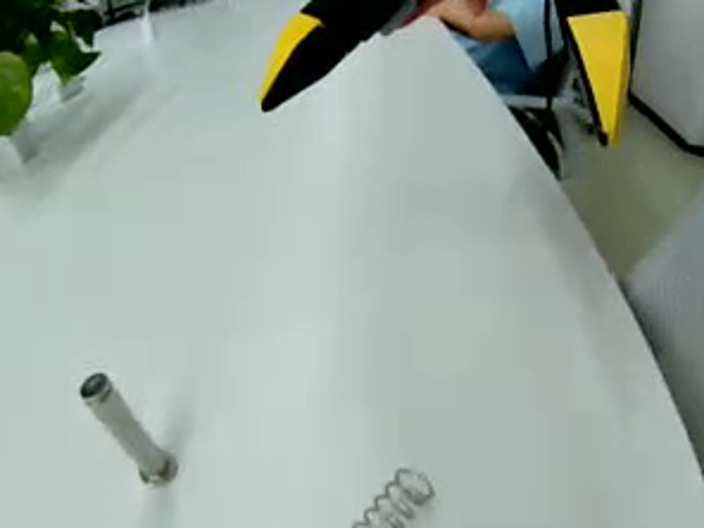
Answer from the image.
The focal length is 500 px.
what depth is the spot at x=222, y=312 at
0.255 metres
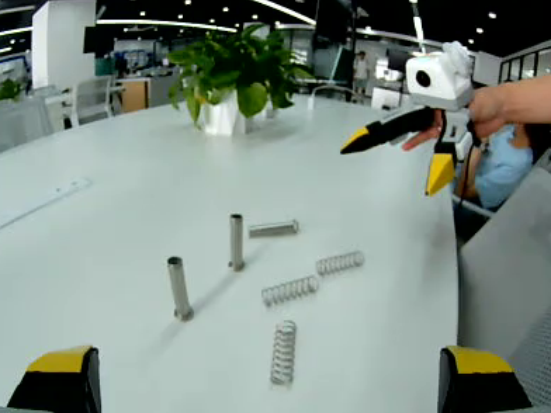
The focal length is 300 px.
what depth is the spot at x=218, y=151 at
0.637 metres
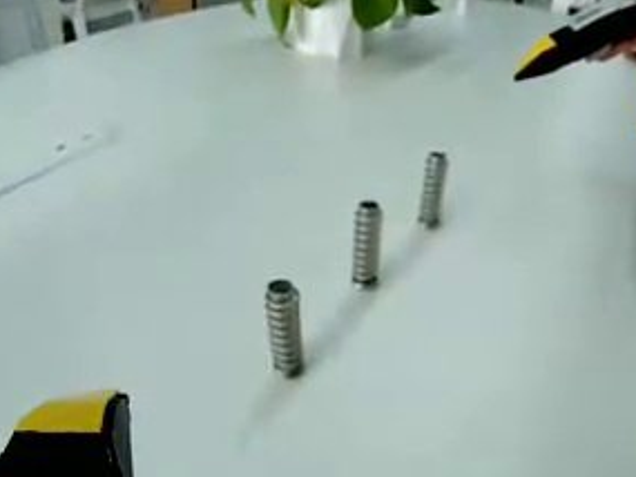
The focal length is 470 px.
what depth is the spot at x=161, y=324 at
0.269 metres
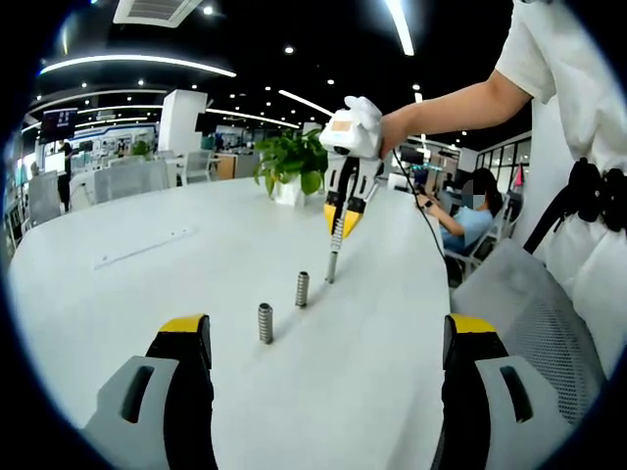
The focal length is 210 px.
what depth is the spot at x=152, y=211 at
0.518 metres
